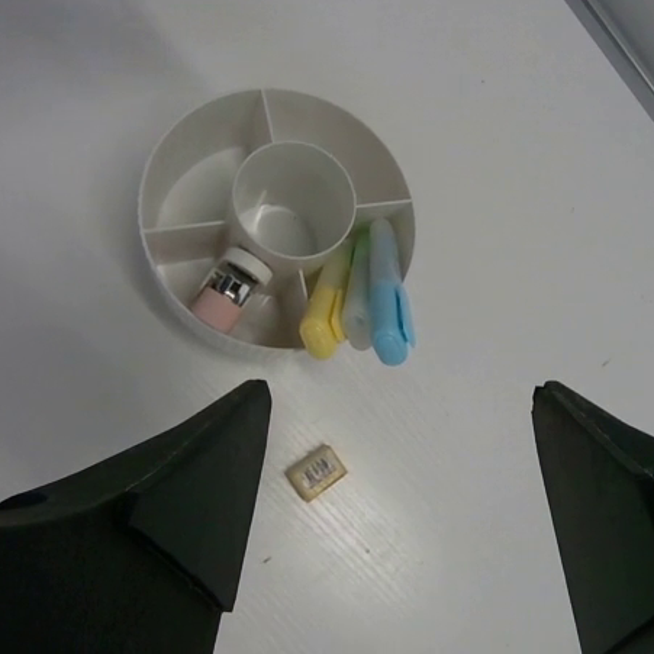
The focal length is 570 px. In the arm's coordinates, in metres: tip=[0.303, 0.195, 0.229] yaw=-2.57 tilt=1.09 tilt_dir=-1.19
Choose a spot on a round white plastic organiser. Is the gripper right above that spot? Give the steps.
Round white plastic organiser: pixel (179, 200)
Where the gripper would land: (275, 417)
Error right in the image ~ -0.068 m
Error up in the image ~ 0.133 m
Image right, in the arm's axes = (cos(yaw), sin(yaw)) = (cos(-2.57), sin(-2.57)) = (-0.841, -0.541)
Image up, in the arm's axes = (-sin(yaw), cos(yaw)) = (0.541, -0.841)
Move = error right * image right + error up * image up = -0.068 * (-0.841, -0.541) + 0.133 * (0.541, -0.841) = (0.129, -0.075) m
Target = tip + move = (0.303, 0.195) + (0.129, -0.075) = (0.432, 0.120) m
Length of the move = sqrt(0.129**2 + (-0.075)**2) = 0.149 m
Lined up (within 0.02 m)? 0.149 >= 0.02, so no
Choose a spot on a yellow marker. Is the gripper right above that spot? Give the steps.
Yellow marker: pixel (321, 327)
Where the gripper would land: (275, 417)
Error right in the image ~ 0.004 m
Error up in the image ~ 0.040 m
Image right, in the arm's axes = (cos(yaw), sin(yaw)) = (cos(-2.57), sin(-2.57)) = (-0.841, -0.541)
Image up, in the arm's axes = (-sin(yaw), cos(yaw)) = (0.541, -0.841)
Move = error right * image right + error up * image up = 0.004 * (-0.841, -0.541) + 0.040 * (0.541, -0.841) = (0.018, -0.036) m
Target = tip + move = (0.303, 0.195) + (0.018, -0.036) = (0.321, 0.159) m
Length of the move = sqrt(0.018**2 + (-0.036)**2) = 0.040 m
Lined up (within 0.02 m)? 0.040 >= 0.02, so no
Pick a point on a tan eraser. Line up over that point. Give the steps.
Tan eraser: pixel (315, 473)
Where the gripper would land: (275, 417)
Error right in the image ~ 0.026 m
Error up in the image ~ -0.036 m
Image right, in the arm's axes = (cos(yaw), sin(yaw)) = (cos(-2.57), sin(-2.57)) = (-0.841, -0.541)
Image up, in the arm's axes = (-sin(yaw), cos(yaw)) = (0.541, -0.841)
Move = error right * image right + error up * image up = 0.026 * (-0.841, -0.541) + (-0.036) * (0.541, -0.841) = (-0.041, 0.016) m
Target = tip + move = (0.303, 0.195) + (-0.041, 0.016) = (0.262, 0.211) m
Length of the move = sqrt((-0.041)**2 + 0.016**2) = 0.044 m
Already lined up (within 0.02 m)? 0.044 >= 0.02, so no
